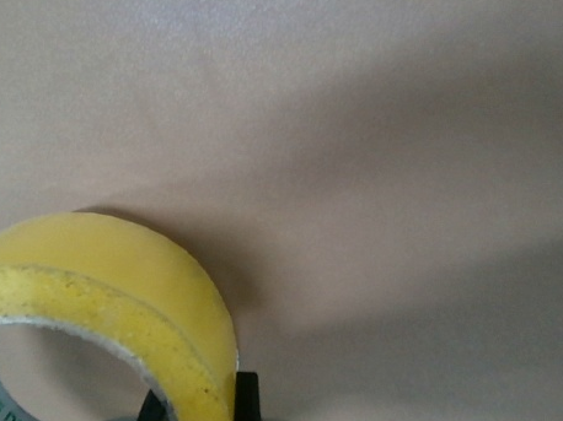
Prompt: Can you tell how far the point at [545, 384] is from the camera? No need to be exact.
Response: Roughly 15 cm.

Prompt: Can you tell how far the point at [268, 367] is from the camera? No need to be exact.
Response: Roughly 18 cm.

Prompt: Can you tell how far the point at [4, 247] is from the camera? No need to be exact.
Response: Roughly 12 cm.

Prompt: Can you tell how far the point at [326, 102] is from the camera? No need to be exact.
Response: Roughly 14 cm.

